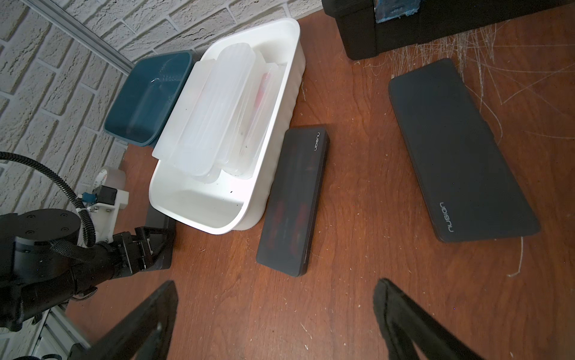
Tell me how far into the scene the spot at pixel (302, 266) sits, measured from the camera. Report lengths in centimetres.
24.9 cm
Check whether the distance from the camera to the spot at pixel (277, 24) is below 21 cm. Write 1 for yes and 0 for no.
0
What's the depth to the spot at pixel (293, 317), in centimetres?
25.5 cm
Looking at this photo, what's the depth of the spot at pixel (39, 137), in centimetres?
54.9 cm
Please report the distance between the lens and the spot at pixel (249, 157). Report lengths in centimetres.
33.6 cm
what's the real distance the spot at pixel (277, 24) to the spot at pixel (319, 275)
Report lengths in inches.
14.7 in
